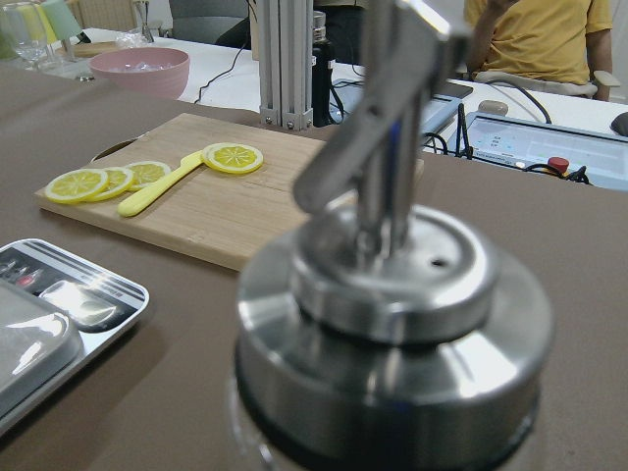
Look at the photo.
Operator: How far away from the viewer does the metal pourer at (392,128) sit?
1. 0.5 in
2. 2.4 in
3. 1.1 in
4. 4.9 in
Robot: 4.
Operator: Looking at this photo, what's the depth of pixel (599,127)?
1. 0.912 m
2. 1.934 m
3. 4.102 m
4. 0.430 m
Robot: 1.
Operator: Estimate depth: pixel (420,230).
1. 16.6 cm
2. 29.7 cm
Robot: 1.
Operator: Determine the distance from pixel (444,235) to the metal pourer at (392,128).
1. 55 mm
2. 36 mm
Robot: 1.
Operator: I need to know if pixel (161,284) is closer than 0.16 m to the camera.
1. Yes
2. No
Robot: 2.
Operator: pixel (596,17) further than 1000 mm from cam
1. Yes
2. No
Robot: 1.
